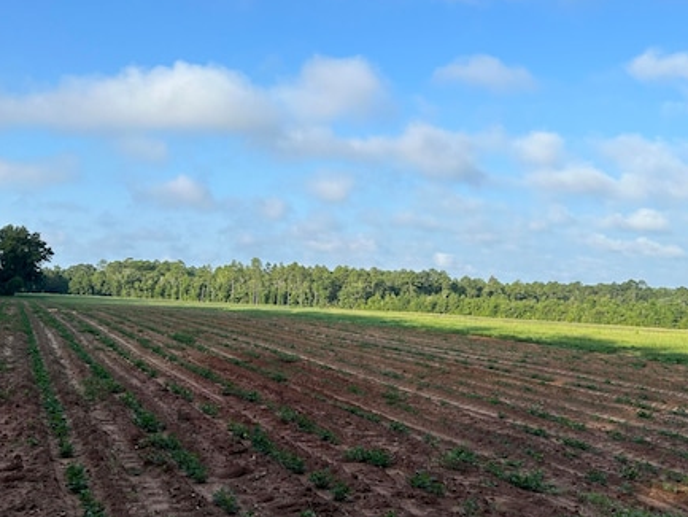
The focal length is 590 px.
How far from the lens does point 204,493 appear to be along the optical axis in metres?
7.56

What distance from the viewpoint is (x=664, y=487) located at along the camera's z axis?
9.07m

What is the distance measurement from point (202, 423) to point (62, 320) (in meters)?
31.6

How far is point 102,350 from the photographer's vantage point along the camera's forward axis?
74.4 ft

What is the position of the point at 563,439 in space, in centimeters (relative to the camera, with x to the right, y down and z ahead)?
(431, 358, 1177)

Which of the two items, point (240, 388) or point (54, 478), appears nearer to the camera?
point (54, 478)

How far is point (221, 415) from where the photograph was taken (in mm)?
12288

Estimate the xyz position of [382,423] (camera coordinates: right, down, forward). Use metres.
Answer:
(0.79, 3.48, 12.46)

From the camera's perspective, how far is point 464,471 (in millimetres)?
9356

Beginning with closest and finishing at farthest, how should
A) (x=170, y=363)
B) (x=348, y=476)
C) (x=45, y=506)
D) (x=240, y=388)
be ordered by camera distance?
1. (x=45, y=506)
2. (x=348, y=476)
3. (x=240, y=388)
4. (x=170, y=363)

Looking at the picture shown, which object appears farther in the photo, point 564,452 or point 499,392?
point 499,392

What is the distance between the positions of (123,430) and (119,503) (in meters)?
3.87

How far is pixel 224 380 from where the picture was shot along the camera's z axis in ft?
55.6

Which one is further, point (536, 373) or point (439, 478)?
point (536, 373)

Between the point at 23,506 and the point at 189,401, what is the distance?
6951 millimetres

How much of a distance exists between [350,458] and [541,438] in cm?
449

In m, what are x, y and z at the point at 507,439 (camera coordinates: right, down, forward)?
(3.18, 3.54, 11.62)

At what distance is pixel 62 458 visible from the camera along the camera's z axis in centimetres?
869

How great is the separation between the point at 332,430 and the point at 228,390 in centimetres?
464

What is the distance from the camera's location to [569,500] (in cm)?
820

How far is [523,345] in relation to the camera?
38637 millimetres

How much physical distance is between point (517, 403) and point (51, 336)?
69.6 ft

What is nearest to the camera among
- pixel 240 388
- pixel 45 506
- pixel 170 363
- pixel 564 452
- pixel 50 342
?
pixel 45 506
